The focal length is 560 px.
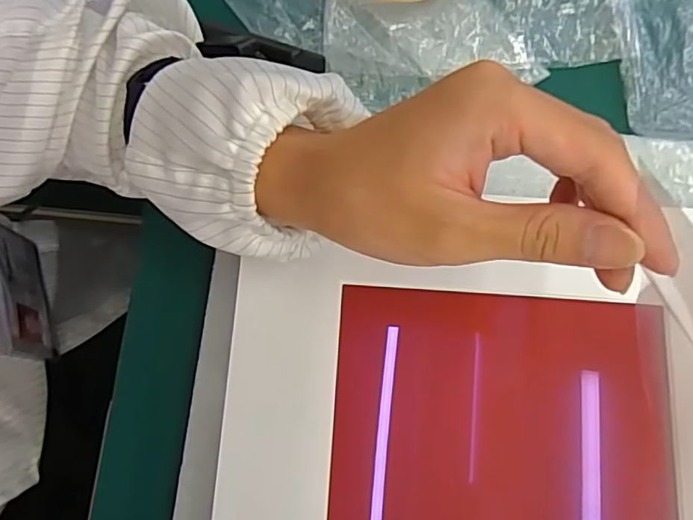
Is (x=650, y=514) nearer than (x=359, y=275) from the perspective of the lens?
No

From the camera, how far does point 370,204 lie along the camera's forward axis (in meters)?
0.185

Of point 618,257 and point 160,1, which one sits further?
point 160,1

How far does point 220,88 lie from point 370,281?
0.358 feet

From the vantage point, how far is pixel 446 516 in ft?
1.023

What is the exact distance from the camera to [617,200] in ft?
0.550

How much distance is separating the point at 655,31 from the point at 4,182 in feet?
1.187

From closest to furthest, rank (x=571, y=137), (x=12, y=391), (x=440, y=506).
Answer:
(x=571, y=137)
(x=440, y=506)
(x=12, y=391)

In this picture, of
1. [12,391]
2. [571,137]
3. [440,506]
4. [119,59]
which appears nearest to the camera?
[571,137]

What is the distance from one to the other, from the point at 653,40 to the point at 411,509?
0.303 meters

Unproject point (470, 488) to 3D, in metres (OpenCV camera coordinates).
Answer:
(0.070, 0.129, 0.318)

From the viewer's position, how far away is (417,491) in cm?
32.1

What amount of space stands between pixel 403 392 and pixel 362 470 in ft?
0.169

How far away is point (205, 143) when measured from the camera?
0.213 m

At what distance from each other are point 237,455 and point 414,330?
0.437 feet

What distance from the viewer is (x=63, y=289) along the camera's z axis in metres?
0.447

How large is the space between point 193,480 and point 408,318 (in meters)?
0.156

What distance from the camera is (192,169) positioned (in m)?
0.222

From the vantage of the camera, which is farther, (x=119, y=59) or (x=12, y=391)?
(x=12, y=391)

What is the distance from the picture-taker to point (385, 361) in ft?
1.145

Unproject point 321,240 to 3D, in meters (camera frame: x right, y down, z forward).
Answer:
(-0.011, -0.009, 0.252)

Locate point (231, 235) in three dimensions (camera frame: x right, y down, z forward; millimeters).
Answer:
(-47, -10, 230)

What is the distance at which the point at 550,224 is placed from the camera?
173 millimetres
